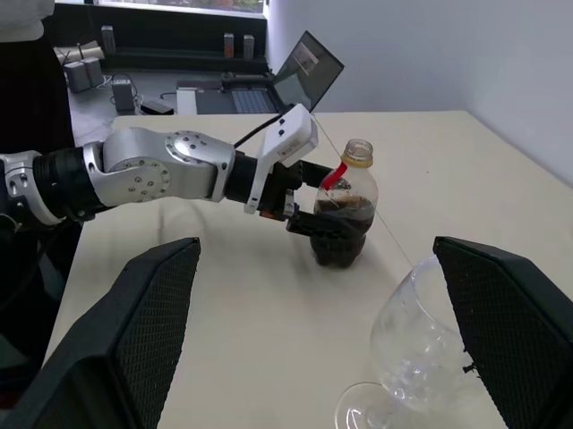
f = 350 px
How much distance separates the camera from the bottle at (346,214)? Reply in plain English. About 36.3 cm from the camera.
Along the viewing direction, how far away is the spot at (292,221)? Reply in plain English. It's 35.1 cm away.
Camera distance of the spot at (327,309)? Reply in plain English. Looks like 37.3 cm.
